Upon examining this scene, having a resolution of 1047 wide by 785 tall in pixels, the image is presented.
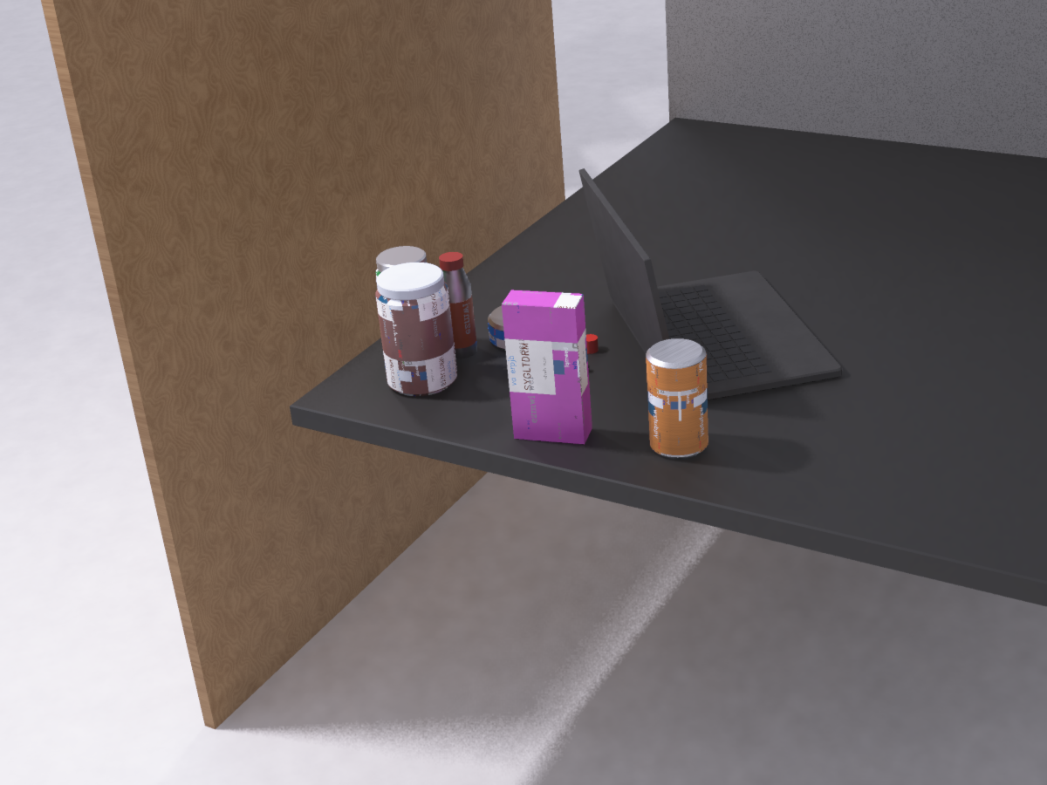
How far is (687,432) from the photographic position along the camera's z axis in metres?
1.739

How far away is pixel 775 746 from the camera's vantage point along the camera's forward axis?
2214 mm

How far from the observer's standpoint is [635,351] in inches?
78.57

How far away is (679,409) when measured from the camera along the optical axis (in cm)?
172.4

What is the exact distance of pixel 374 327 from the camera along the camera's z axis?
2511 millimetres

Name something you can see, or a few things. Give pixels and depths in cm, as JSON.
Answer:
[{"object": "bottle", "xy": [460, 304], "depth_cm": 198.1}, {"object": "jar", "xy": [416, 329], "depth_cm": 188.6}]

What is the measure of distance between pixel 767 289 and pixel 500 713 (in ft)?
2.442

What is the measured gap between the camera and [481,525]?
2.766m

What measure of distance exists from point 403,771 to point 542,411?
699 mm

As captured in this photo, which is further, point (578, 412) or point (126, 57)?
point (126, 57)

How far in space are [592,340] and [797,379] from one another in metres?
0.269

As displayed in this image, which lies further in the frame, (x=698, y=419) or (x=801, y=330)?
(x=801, y=330)

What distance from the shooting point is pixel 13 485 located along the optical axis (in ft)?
9.891

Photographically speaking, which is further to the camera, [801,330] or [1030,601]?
[801,330]

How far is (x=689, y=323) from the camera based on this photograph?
79.77 inches

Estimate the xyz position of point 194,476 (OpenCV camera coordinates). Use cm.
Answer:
(-45.9, 11.7, 219.1)

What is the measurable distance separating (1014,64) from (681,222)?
58.3 centimetres

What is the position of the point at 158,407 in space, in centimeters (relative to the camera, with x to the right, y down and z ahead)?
(-48.8, 2.0, 210.0)
